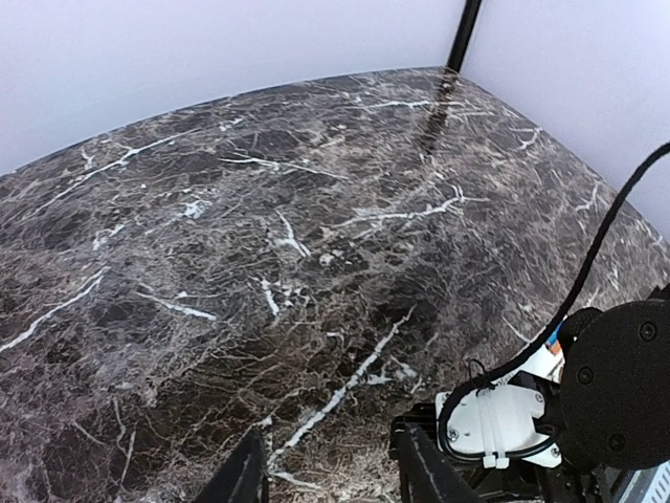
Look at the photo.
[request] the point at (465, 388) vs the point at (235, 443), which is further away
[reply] the point at (235, 443)
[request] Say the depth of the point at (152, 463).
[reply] 21.7 centimetres
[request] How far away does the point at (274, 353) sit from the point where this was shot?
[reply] 28.9 centimetres
